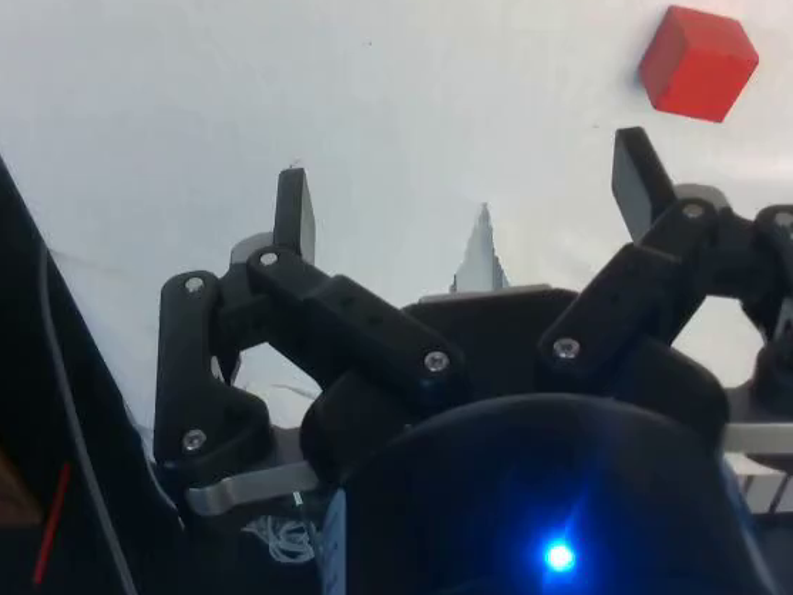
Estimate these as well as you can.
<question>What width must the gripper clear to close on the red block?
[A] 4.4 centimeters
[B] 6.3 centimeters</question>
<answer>B</answer>
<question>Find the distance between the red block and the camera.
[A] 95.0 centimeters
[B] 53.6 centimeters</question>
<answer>B</answer>
